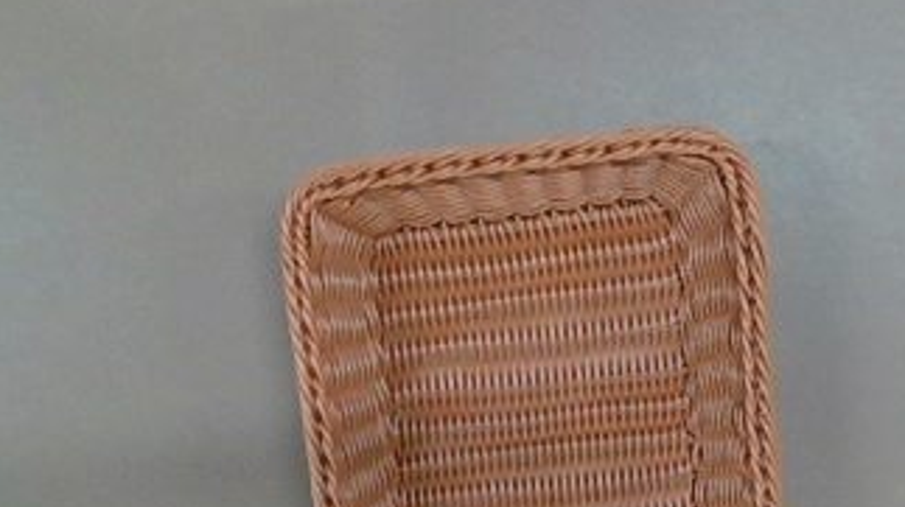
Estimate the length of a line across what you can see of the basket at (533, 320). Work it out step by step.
Actual span ≈ 24.1 cm
Edge pixels: (313, 488), (773, 437)
Apparent span = √((773 − 313)² + (488 − 437)²) = 463 px
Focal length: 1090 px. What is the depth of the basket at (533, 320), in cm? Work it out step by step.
Distance from the camera = focal length × actual span / apparent span = 1090 × 24.1 / 463 = 56.7 cm
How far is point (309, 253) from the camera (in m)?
0.56
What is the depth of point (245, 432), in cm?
62.6
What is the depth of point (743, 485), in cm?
58.5
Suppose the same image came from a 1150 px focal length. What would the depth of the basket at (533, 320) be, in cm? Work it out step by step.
Distance from the camera = focal length × actual span / apparent span = 1150 × 24.1 / 463 = 59.9 cm
